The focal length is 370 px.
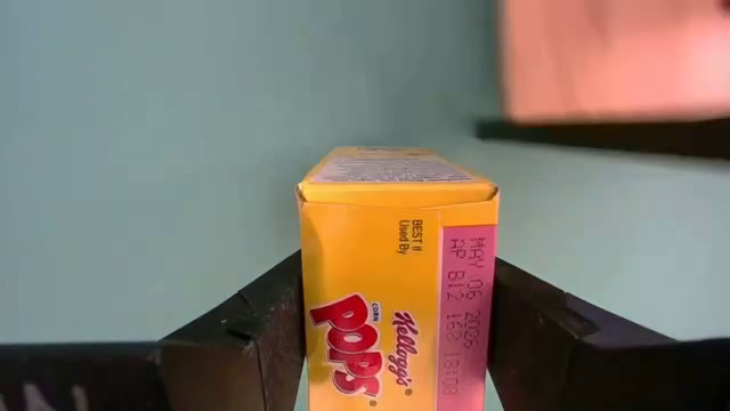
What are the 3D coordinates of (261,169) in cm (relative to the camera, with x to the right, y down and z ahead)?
(-6.2, -2.2, 22.0)

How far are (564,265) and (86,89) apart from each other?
302 millimetres

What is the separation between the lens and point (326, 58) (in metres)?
0.21

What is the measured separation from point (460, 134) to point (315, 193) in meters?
0.16

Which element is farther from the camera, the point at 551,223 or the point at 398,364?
the point at 551,223

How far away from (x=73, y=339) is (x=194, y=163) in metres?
0.14

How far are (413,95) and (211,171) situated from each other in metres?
0.13

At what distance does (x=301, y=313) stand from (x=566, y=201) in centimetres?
20.1

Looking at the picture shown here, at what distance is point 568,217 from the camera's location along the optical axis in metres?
0.23

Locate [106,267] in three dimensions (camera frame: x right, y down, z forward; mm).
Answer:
(-159, 37, 226)

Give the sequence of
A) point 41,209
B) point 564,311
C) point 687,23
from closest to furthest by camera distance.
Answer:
point 564,311, point 687,23, point 41,209

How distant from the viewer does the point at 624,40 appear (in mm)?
175

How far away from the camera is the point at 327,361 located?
0.09 m

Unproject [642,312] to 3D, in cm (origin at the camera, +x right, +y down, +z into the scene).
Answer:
(18.4, 7.1, 24.7)

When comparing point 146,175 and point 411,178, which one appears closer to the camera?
point 411,178

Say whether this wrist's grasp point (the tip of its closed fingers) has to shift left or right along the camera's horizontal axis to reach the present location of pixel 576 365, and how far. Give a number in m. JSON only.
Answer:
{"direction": "right", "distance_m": 0.023}

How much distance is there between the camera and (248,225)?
22.6 centimetres

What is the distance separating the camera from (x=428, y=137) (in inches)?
8.73

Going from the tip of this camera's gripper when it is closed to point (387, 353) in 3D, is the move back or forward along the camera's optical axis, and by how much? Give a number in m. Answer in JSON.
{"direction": "back", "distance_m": 0.020}

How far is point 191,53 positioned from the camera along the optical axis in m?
0.21

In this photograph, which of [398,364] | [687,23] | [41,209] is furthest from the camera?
[41,209]

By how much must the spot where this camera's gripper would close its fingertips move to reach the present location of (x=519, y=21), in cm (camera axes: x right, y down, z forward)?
(6.0, -10.4, 6.2)

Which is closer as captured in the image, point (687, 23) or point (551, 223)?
point (687, 23)

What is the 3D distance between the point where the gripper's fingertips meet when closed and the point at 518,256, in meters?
0.15

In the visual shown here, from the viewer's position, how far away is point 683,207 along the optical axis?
234 millimetres

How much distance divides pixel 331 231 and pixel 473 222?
32 millimetres

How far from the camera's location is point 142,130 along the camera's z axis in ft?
0.70
